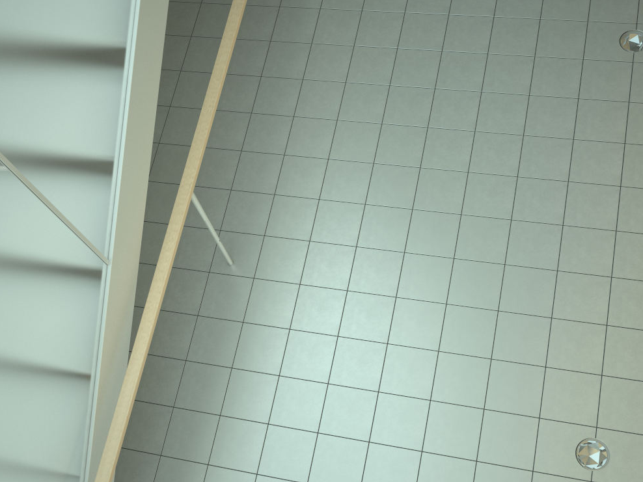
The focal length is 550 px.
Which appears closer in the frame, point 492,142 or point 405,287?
point 405,287

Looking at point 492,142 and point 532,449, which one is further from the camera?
point 492,142

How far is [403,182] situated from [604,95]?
4.82 ft

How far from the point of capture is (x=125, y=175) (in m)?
2.78

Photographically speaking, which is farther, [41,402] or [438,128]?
[438,128]

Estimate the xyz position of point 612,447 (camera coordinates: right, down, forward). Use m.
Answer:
(1.69, 1.15, 3.00)

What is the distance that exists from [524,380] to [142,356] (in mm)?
2207

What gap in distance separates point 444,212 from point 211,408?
6.60 ft

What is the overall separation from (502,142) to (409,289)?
1.24 meters

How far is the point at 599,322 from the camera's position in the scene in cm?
339

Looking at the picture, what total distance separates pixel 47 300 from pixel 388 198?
2407mm

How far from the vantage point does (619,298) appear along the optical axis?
3453mm

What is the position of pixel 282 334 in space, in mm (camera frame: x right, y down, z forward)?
(-254, 594, 3607)

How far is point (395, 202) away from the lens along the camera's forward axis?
3993mm

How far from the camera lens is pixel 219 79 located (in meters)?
3.51

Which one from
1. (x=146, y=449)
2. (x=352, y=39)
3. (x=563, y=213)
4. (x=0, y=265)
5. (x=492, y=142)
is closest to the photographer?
(x=0, y=265)

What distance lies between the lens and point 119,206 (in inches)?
107

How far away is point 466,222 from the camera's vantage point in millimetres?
3851

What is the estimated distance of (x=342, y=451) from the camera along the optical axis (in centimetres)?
317

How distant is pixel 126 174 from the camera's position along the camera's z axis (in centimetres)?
279

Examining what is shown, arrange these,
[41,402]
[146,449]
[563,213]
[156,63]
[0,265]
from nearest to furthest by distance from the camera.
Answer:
[0,265], [41,402], [156,63], [146,449], [563,213]

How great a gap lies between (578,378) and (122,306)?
8.58ft

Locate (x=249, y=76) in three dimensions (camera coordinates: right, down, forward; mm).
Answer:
(-540, -1174, 4692)
